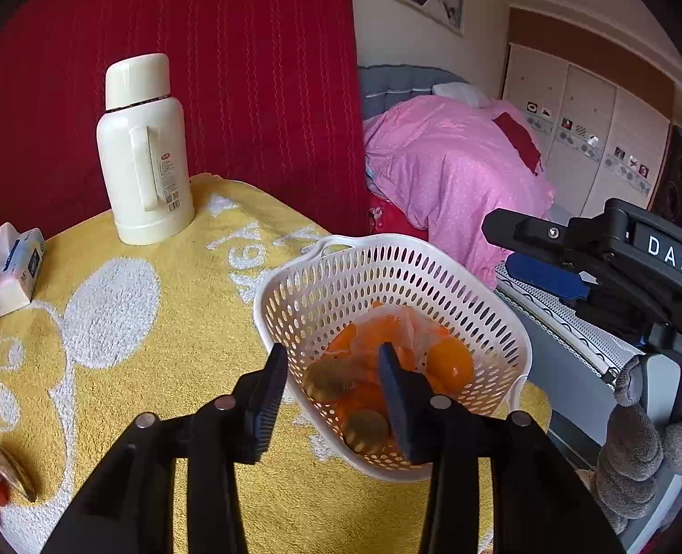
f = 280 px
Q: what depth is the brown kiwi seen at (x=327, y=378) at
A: 157 mm
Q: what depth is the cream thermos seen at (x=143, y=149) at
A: 206 mm
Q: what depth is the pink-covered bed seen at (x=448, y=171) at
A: 927 mm
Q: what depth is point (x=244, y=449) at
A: 63 mm
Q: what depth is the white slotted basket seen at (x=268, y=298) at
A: 175 mm
